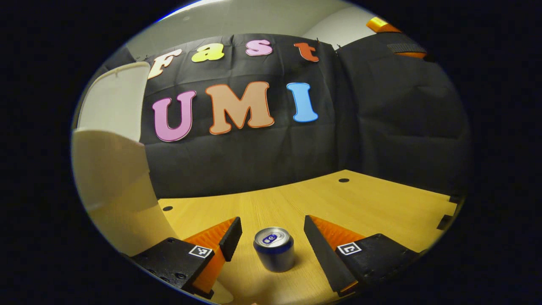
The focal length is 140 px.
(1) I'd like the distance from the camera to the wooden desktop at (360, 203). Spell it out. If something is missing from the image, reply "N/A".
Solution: three hundred thirty-four millimetres
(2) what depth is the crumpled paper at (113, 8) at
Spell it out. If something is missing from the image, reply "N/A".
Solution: N/A
